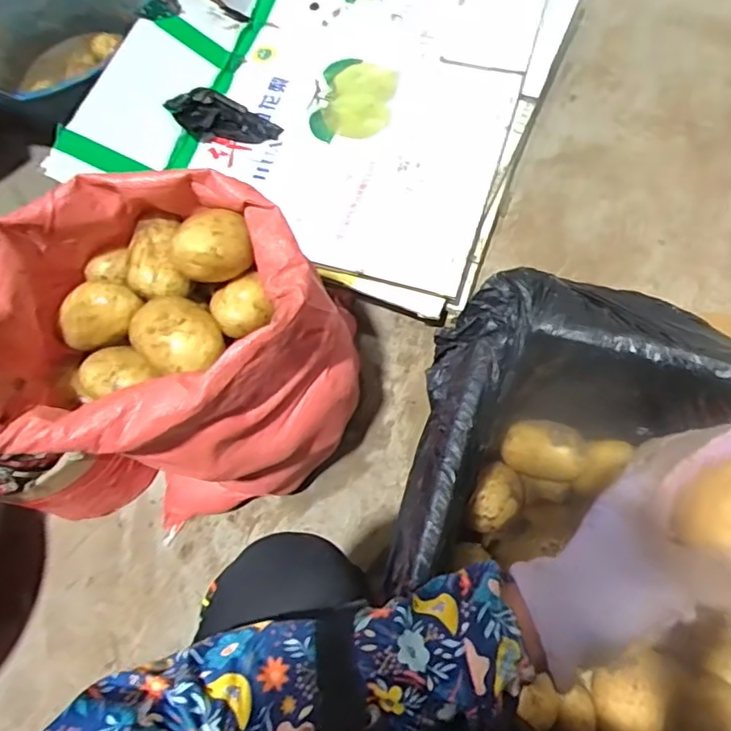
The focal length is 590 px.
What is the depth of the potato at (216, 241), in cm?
58.4
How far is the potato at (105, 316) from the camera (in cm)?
59.8
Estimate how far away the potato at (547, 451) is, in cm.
67.0
